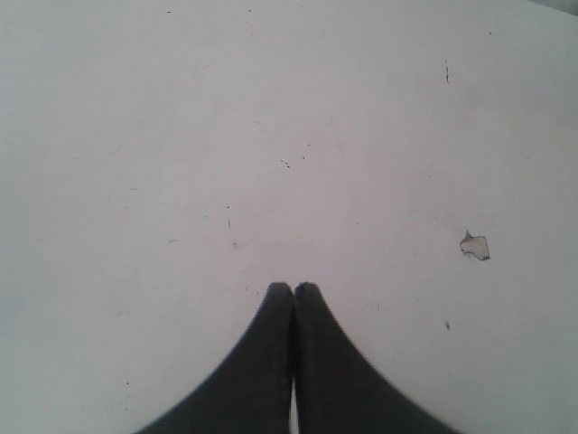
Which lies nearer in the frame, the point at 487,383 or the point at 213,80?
the point at 487,383

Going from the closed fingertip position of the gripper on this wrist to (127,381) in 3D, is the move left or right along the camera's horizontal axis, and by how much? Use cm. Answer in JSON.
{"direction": "left", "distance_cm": 7.6}

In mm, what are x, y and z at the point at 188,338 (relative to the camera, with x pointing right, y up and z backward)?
(-51, -72, -227)

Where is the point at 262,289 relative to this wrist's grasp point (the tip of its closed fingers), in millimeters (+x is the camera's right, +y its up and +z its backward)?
(-16, -21, -133)

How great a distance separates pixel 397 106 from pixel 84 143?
0.847 feet

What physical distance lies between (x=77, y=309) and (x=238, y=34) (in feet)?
0.968

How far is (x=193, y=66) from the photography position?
0.377 meters

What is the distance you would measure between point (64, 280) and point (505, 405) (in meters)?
0.240

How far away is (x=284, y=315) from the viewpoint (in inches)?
3.78

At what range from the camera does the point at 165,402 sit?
20.6cm

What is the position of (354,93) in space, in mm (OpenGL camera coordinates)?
(59, 92, -399)

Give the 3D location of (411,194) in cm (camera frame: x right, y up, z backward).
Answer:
(9.1, 0.1, -32.8)

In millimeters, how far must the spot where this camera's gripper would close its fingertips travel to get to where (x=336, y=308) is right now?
140

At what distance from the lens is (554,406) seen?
242 mm

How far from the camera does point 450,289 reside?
0.279 m

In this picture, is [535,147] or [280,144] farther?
[535,147]

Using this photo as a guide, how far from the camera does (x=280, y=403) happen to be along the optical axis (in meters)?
0.066

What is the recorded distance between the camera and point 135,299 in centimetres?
23.5

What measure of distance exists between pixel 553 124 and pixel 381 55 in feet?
0.580

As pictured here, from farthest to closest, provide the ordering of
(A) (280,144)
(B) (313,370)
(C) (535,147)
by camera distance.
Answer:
(C) (535,147) > (A) (280,144) > (B) (313,370)

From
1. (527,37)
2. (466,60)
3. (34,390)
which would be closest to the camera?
(34,390)

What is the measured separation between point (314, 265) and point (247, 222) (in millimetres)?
50

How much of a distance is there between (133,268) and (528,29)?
0.562m

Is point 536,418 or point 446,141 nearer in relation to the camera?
point 536,418

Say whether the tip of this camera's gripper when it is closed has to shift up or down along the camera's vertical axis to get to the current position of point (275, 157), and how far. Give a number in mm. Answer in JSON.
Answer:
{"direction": "up", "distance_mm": 60}

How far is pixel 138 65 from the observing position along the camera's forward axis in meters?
0.363

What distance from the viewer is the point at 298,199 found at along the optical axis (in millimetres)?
303
